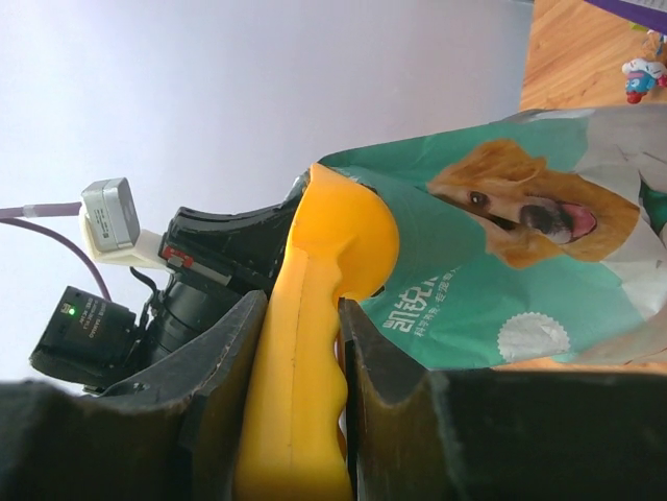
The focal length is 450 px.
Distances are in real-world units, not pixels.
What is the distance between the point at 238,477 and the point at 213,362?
2.1cm

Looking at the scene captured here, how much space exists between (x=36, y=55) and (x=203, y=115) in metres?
0.300

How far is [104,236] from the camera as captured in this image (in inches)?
11.08

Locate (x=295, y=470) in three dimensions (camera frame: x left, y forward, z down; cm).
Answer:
(0.7, 8.1, 4.0)

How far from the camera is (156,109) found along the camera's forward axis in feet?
2.562

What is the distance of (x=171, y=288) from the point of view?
12.54 inches

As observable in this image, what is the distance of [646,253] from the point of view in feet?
0.916

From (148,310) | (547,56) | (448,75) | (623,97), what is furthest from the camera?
(448,75)

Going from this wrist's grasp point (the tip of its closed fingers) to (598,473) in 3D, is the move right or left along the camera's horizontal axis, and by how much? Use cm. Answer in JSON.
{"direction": "right", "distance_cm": 2.8}

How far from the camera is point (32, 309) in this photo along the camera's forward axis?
765 millimetres

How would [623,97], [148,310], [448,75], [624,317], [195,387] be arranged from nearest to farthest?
1. [195,387]
2. [624,317]
3. [148,310]
4. [623,97]
5. [448,75]

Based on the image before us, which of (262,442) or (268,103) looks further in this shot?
(268,103)

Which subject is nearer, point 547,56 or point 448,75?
point 547,56

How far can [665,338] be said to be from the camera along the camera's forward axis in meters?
0.309

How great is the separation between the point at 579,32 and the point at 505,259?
0.549 m

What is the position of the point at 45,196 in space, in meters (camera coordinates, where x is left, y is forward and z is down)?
(0.509, 0.769, -0.095)

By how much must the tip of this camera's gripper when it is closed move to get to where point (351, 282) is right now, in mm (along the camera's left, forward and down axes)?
(-17, 25, -5)

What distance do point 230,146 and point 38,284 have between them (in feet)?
1.363

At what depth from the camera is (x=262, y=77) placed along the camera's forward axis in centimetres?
79.9

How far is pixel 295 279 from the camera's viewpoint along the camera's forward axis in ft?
0.457

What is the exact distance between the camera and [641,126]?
0.944 ft

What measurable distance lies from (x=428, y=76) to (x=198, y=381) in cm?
85.6

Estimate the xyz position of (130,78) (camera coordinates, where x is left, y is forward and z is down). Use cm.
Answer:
(35.8, 77.2, -30.2)

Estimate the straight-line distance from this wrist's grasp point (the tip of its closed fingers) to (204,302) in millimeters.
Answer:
184

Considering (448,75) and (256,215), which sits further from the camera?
(448,75)

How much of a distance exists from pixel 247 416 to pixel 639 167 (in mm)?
292

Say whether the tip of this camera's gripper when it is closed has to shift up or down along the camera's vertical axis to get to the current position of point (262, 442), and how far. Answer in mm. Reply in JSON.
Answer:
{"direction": "down", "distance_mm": 19}
